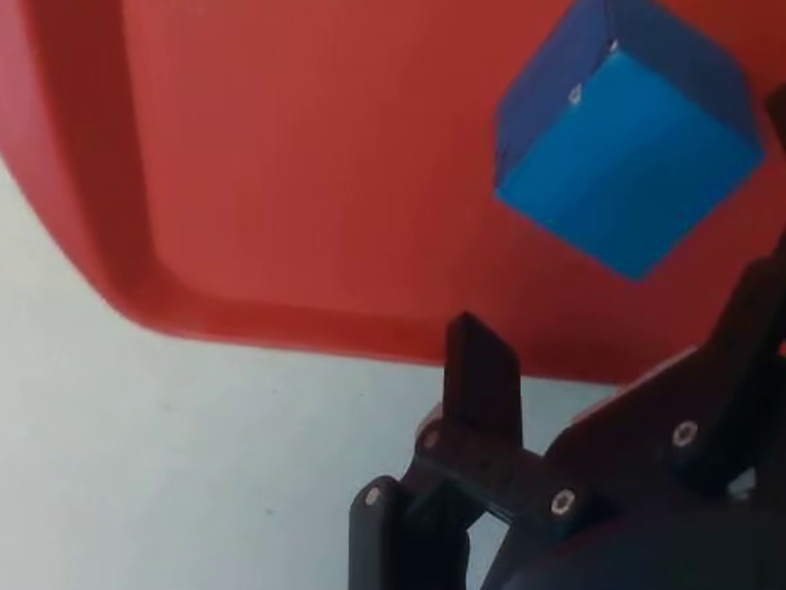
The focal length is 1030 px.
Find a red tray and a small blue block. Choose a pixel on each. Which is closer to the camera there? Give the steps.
Red tray: at (239, 119), depth ≈ 30.4 cm
Small blue block: at (628, 133), depth ≈ 24.9 cm
Compare the depths: 24.9 < 30.4
Answer: small blue block
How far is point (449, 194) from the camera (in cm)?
32.1
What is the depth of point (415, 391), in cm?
38.7
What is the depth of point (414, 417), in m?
0.397
